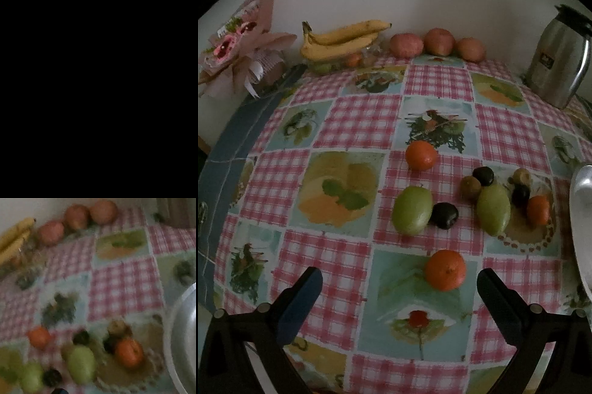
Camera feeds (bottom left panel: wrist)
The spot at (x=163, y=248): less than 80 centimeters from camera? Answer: yes
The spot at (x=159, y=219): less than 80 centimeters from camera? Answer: yes
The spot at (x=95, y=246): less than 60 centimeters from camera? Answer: yes
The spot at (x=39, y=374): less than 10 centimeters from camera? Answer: no
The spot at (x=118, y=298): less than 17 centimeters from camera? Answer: no
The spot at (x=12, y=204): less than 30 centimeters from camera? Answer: no
